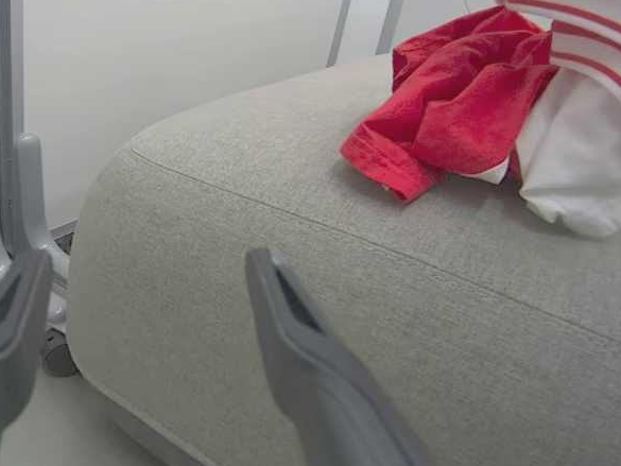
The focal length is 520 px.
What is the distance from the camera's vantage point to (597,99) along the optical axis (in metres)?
0.311

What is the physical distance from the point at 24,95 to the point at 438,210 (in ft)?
1.664

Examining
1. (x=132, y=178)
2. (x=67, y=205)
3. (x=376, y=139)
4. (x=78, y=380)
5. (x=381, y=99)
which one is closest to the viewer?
(x=376, y=139)

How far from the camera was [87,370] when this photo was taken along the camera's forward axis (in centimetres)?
43.9

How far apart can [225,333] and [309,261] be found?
0.079m

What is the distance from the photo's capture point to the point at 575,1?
292mm

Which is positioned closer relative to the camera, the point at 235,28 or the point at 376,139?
the point at 376,139

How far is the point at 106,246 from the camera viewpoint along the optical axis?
1.260 feet

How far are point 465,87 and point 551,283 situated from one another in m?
0.134

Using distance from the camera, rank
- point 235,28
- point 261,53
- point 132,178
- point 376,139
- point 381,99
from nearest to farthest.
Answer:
point 376,139 < point 132,178 < point 381,99 < point 235,28 < point 261,53

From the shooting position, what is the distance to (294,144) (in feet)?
1.268

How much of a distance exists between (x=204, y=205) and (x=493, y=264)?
0.173 meters

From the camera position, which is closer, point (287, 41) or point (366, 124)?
point (366, 124)

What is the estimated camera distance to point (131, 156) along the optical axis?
1.282 ft

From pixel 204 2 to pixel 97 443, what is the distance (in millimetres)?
704

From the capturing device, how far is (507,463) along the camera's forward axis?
298 mm

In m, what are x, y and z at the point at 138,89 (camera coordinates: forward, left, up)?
(0.775, 0.263, 0.227)

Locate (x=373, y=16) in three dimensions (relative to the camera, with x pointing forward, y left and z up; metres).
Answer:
(1.410, -0.158, 0.559)

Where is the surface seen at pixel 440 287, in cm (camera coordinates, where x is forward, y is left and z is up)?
(30.7, -6.7, -2.9)

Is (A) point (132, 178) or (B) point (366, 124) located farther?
(A) point (132, 178)

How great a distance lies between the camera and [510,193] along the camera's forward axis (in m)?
0.353

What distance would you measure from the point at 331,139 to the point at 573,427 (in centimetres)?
22.5

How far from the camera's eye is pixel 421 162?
343 mm
